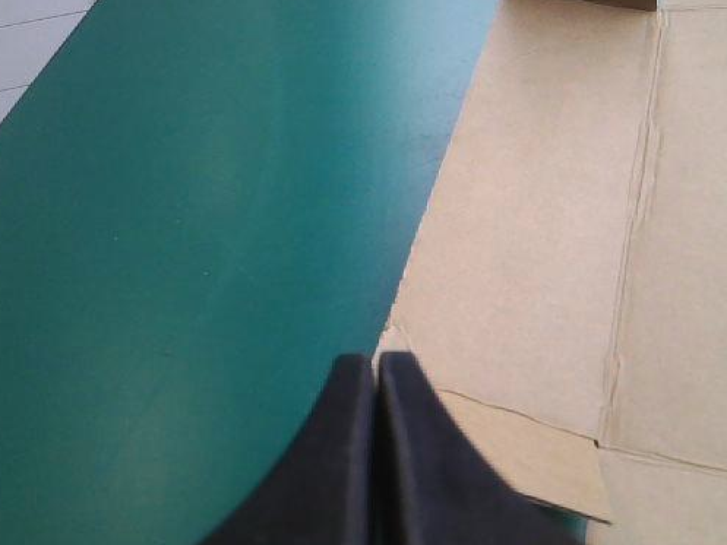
Estimate the distance from the camera to the surface at (22,113). Use centimeters. No need to be exact. Spell it out.
Fifty-one centimetres
Distance of the teal-green table cover at (171,195) from the lens? Use centimeters. No need to be exact. Spell it out.
Forty-four centimetres
Which is nearer to the camera, would you say: the surface at (28,247) or the surface at (411,525)?
The surface at (411,525)
